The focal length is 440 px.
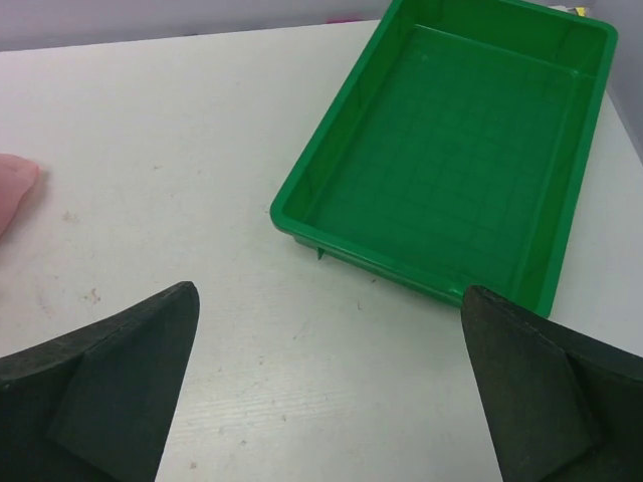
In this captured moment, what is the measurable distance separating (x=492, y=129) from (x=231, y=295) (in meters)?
0.34

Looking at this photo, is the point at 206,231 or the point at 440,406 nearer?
the point at 440,406

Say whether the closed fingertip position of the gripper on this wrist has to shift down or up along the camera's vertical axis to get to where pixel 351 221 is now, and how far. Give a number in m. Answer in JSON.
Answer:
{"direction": "up", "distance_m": 0.038}

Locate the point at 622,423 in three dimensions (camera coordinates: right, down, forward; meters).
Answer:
(0.047, 0.028, 0.065)

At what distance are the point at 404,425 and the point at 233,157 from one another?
12.73 inches

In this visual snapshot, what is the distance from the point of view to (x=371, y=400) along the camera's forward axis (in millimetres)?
371

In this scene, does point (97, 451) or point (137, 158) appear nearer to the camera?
point (97, 451)

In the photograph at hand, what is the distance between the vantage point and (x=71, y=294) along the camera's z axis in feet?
1.40

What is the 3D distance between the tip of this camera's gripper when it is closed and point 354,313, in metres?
0.26

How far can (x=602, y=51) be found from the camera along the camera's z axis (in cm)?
45.7

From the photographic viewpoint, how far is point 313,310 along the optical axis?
16.05 inches

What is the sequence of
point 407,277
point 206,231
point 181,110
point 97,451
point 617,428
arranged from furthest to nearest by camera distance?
1. point 181,110
2. point 206,231
3. point 407,277
4. point 97,451
5. point 617,428

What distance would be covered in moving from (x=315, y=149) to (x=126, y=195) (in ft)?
0.71

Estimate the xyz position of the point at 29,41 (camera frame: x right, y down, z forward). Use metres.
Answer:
(-0.378, -0.259, 0.573)

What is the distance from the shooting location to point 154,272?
1.419 ft

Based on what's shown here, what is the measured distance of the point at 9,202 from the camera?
0.44 metres

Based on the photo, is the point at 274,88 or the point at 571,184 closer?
the point at 571,184

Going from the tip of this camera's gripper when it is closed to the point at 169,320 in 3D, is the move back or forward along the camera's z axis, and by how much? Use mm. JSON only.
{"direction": "back", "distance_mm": 24}

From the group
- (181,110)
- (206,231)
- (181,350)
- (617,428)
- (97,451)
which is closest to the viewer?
(617,428)

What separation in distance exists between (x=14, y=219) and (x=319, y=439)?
15.20 inches

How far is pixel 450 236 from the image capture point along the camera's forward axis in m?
0.43

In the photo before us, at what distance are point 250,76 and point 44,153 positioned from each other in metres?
0.25

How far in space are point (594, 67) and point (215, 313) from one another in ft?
1.57

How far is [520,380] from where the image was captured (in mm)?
101

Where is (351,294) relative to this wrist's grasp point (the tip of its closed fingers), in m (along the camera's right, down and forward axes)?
(0.026, 0.033, 0.263)

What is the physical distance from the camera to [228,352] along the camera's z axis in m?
0.40

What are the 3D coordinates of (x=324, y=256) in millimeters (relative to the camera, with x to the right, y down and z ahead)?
(3, 15, 430)
